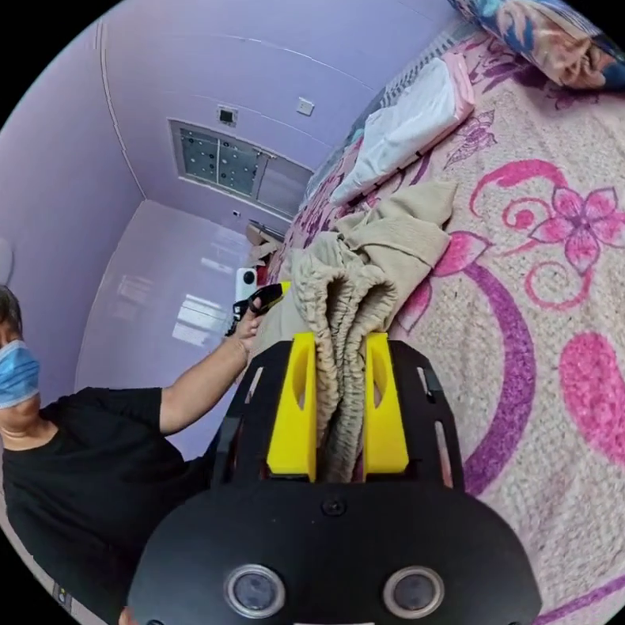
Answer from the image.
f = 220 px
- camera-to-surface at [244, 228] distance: 2.30 meters
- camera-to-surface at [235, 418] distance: 0.07 meters
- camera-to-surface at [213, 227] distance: 2.35 meters
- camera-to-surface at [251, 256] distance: 2.35 meters
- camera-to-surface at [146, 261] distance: 2.07 meters
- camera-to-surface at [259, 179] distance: 1.57 meters
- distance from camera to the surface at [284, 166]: 1.38 meters
